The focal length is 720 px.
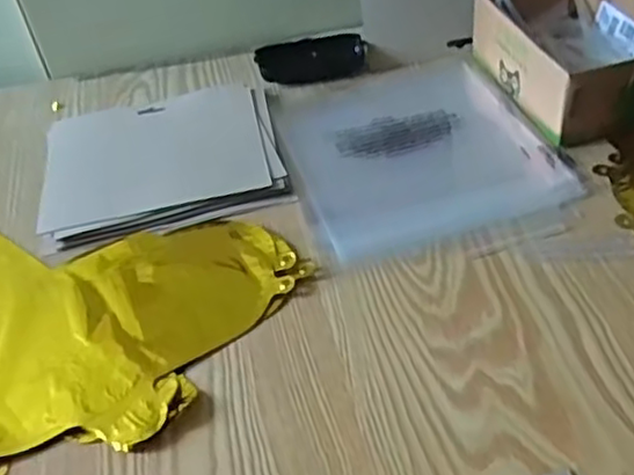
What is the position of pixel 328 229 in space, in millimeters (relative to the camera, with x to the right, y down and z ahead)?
(9, -6, 568)

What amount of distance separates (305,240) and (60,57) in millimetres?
409

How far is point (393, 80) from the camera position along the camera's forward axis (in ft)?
2.409

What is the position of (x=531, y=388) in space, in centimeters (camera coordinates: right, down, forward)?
(13.0, 9.2, 43.5)

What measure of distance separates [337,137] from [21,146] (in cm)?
30.6

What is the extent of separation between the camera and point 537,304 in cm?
48.5

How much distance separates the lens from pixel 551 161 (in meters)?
0.596

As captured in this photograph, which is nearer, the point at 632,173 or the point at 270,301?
the point at 270,301

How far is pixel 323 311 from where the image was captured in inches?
19.79

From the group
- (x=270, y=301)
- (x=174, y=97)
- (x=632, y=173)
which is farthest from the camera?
(x=174, y=97)

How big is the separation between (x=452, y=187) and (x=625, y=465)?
268mm

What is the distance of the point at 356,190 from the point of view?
23.72 inches

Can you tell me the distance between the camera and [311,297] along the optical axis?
514 mm

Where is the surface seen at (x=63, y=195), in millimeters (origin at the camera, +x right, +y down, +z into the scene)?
(-221, -37, 629)

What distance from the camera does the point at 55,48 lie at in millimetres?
785

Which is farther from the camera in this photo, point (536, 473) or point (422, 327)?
point (422, 327)

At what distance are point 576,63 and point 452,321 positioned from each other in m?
0.327

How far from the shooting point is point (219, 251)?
0.555 m

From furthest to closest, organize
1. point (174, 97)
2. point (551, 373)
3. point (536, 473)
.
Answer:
point (174, 97)
point (551, 373)
point (536, 473)

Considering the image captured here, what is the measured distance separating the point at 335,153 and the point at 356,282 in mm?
162

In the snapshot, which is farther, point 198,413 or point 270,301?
point 270,301

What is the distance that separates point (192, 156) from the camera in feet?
2.144

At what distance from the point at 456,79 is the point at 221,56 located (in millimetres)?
274
